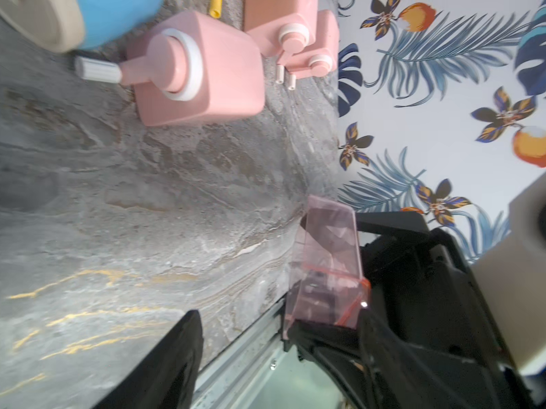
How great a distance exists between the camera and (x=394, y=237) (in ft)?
0.522

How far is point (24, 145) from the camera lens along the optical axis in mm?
123

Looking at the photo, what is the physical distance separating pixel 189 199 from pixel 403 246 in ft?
0.595

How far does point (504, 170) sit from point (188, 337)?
713 mm

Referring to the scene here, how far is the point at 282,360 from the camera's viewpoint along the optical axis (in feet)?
1.248

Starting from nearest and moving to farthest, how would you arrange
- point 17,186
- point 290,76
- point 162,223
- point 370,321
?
point 370,321 → point 17,186 → point 162,223 → point 290,76

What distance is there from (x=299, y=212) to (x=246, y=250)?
0.522 feet

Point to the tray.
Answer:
(326, 261)

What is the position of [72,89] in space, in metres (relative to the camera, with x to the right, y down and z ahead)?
(-0.120, -0.065, 0.138)

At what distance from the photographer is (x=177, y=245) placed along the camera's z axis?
0.675ft

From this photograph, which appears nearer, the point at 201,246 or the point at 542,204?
the point at 542,204

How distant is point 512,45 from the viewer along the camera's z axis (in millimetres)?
482

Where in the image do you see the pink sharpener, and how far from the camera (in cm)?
(198, 67), 12.6 cm

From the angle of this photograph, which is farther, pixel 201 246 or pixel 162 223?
pixel 201 246

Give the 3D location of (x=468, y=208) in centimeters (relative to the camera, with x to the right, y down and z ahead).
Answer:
(47.9, 0.8, 54.6)

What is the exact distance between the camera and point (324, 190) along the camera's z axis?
0.545 m

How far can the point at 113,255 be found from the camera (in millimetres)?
163

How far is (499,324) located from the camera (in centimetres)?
12.1

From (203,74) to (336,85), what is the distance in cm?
57.1
